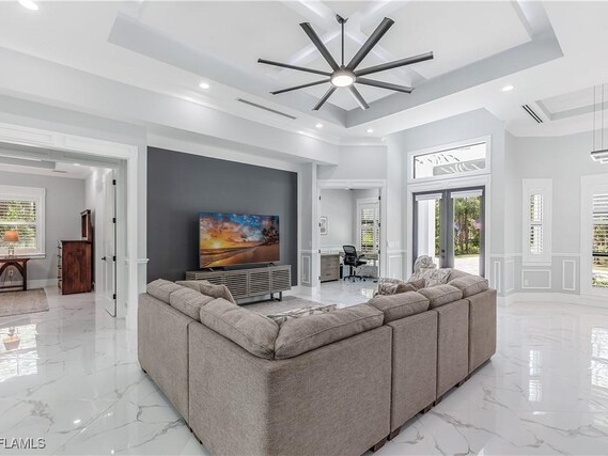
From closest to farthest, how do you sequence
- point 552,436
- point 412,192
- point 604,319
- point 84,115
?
point 552,436, point 84,115, point 604,319, point 412,192

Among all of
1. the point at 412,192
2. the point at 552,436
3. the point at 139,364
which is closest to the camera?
the point at 552,436

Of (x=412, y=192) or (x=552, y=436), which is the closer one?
(x=552, y=436)

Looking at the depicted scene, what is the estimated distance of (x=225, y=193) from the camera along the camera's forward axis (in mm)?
5891

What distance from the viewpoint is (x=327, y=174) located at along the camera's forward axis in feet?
22.2

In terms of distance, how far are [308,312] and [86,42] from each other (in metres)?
3.33

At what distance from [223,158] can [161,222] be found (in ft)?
5.07

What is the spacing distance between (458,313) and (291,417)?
5.84 feet

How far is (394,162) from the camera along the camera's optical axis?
686cm

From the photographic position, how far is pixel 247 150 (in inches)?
222

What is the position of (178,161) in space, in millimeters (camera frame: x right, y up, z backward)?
(-2006, 1065, -5307)

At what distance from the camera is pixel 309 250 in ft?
22.1

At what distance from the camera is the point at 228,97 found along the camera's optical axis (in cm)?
453

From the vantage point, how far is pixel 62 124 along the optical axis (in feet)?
12.7

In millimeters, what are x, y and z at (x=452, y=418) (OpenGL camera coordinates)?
(1076, -1376, -2327)

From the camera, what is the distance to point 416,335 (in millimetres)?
2195

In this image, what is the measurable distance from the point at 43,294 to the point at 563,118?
10.5m

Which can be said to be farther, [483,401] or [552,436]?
[483,401]

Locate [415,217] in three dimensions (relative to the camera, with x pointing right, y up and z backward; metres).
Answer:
(2.40, 0.23, -6.96)

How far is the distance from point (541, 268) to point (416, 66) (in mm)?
4636

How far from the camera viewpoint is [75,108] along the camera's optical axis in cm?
386

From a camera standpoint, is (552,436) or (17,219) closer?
(552,436)

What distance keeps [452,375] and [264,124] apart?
14.6ft
